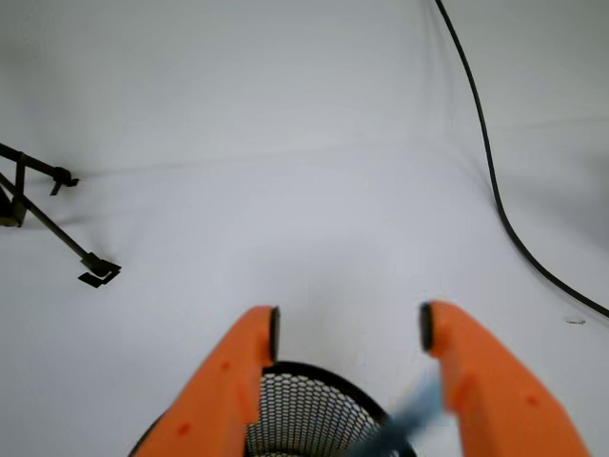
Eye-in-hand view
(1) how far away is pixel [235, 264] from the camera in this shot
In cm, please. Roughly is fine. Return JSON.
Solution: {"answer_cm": 28}
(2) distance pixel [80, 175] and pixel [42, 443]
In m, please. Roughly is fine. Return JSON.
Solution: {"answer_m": 0.28}
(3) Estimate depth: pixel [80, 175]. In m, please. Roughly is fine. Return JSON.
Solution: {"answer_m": 0.36}
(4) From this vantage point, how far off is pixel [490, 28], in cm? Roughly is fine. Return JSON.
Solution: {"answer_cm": 42}
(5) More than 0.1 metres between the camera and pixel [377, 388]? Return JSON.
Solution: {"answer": true}
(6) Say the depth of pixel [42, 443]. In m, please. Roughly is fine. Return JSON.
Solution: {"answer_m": 0.18}
